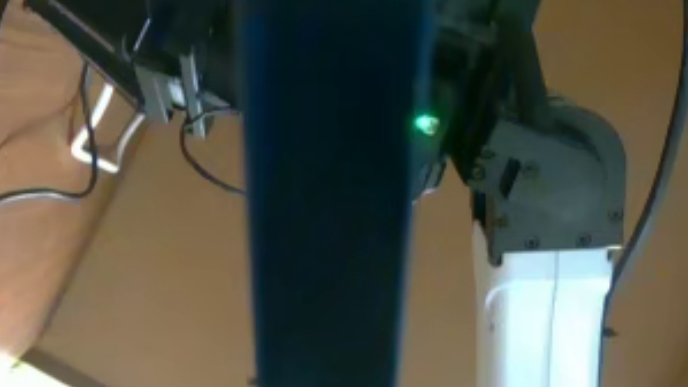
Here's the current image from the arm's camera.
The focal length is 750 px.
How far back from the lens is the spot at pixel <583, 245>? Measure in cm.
34.3
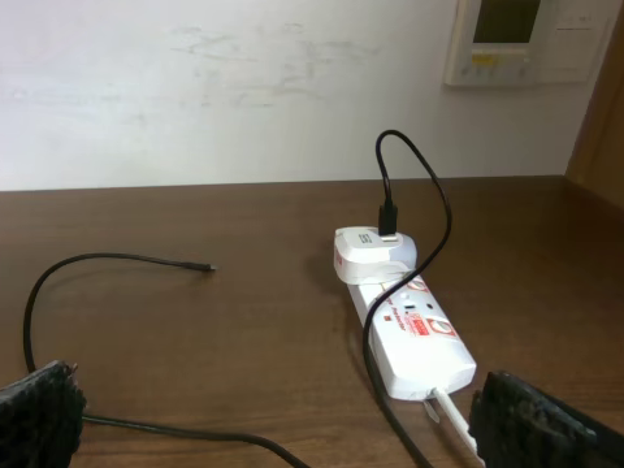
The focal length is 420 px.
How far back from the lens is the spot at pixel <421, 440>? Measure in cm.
27.8
